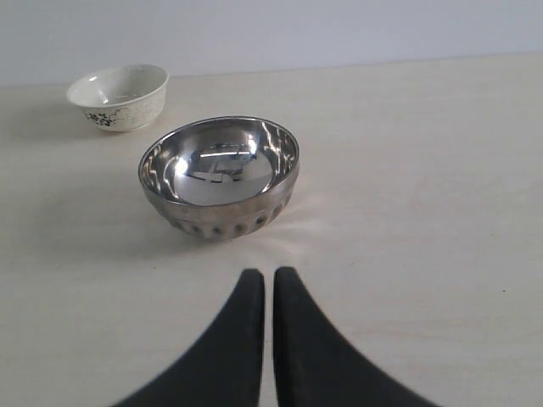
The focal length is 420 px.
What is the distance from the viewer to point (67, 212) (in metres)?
0.417

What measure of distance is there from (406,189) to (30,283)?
34.2 centimetres

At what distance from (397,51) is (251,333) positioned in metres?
0.638

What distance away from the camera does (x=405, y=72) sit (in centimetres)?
61.6

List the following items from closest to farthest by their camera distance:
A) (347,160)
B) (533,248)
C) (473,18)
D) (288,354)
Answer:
(288,354) < (533,248) < (347,160) < (473,18)

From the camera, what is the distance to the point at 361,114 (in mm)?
528

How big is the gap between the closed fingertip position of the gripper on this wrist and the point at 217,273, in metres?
0.225

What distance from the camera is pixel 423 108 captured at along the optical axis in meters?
0.527

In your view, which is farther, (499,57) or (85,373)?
(499,57)

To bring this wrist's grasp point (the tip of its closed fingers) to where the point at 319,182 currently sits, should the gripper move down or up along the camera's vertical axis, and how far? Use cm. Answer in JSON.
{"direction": "up", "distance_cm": 3.6}

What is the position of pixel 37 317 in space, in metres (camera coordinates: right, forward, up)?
(-0.176, 0.319, -0.099)

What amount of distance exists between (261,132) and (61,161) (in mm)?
262

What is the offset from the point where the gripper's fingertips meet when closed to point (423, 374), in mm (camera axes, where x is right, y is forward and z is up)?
(95, 141, -84)

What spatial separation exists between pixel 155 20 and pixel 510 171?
507 mm

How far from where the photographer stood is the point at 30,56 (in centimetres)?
65.5

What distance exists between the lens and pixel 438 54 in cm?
64.2

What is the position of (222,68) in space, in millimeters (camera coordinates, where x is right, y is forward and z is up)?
(-75, 662, 187)

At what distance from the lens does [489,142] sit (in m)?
0.454

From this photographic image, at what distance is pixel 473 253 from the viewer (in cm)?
33.5

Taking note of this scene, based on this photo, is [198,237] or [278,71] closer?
[198,237]

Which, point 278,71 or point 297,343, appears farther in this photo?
point 278,71

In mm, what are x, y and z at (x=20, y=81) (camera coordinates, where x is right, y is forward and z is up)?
(-404, 683, 170)

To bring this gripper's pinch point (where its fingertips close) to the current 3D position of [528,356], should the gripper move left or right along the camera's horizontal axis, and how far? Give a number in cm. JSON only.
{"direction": "right", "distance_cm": 16.2}

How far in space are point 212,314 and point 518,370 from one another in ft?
0.662

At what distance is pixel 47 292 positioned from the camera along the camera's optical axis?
1.105 feet

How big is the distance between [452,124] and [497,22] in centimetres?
23.6

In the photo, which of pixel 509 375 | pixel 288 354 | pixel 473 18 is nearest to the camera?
pixel 288 354
